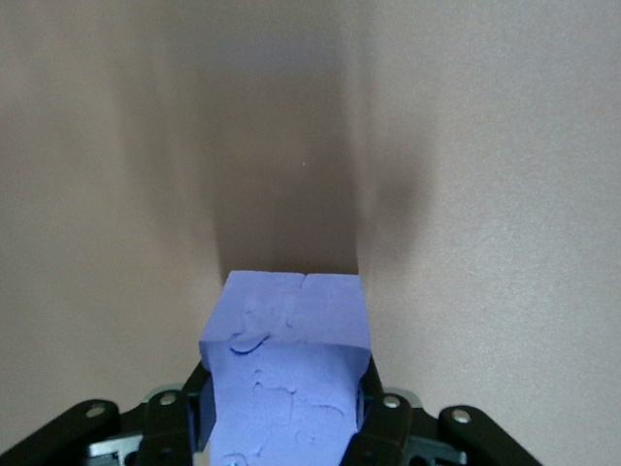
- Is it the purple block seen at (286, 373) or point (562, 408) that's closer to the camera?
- The purple block seen at (286, 373)
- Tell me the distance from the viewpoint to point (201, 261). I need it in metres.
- Approx. 0.202 m
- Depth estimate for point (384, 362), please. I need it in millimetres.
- Approx. 194 mm
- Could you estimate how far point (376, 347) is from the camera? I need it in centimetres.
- Approx. 19.2 cm
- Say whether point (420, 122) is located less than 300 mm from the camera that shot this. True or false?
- True
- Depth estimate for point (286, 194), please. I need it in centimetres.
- Approx. 17.9 cm
